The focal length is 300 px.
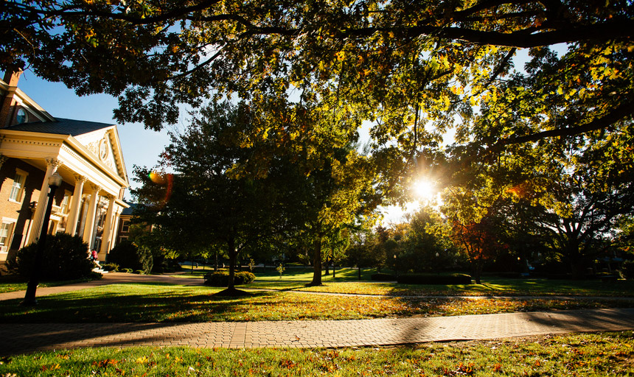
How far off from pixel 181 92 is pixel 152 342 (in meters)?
5.63

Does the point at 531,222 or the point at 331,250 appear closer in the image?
the point at 331,250

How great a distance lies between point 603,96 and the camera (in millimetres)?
8422

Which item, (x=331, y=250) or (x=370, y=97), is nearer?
(x=370, y=97)

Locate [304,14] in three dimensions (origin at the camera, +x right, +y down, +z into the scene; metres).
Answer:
(-0.26, -3.70, 6.34)

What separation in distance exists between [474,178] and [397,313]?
5064 millimetres

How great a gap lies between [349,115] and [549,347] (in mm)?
7659

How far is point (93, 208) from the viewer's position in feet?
103

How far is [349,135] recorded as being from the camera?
31.2 feet

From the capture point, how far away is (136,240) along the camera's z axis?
1430cm

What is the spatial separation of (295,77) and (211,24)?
3107mm

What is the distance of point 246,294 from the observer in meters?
15.6

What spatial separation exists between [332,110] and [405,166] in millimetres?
2941

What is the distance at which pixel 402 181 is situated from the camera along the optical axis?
1017cm

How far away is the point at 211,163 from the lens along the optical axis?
14.4m

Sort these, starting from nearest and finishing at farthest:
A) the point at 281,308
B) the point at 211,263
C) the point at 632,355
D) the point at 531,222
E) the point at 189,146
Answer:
the point at 632,355 → the point at 281,308 → the point at 189,146 → the point at 531,222 → the point at 211,263

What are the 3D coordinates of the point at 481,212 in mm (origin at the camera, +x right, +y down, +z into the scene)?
(6753, 986, 12312)

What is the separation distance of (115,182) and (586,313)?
43560 millimetres

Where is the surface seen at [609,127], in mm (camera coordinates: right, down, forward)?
(8728, -1816, 8930)

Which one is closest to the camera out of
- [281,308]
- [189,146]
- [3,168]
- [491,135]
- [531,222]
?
[491,135]

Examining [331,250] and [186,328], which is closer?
[186,328]

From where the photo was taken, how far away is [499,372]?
179 inches

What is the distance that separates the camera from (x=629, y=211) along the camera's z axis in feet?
103
